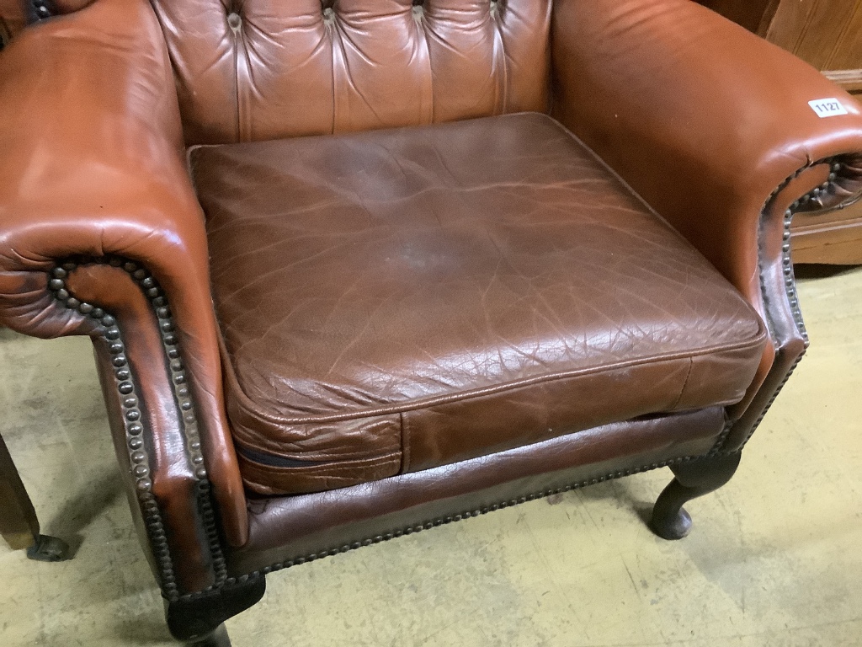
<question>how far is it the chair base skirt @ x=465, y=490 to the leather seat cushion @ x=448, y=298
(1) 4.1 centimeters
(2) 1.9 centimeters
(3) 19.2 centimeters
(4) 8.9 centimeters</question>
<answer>3</answer>
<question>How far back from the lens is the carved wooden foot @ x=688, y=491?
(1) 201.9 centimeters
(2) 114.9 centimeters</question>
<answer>2</answer>
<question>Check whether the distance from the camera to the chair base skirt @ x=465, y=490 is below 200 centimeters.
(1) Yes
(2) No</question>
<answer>1</answer>
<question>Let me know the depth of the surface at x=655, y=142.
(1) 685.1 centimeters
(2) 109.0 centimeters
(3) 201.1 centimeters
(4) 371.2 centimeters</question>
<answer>2</answer>
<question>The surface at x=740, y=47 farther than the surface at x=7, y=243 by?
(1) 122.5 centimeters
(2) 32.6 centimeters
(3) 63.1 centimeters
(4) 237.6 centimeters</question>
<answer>2</answer>
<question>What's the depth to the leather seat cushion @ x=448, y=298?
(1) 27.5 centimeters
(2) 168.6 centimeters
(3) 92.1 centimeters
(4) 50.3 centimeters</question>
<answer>3</answer>
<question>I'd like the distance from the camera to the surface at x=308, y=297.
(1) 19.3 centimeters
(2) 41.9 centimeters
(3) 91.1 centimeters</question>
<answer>3</answer>
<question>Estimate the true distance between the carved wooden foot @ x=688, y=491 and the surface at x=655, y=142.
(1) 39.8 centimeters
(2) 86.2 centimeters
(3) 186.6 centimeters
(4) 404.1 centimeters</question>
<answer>1</answer>
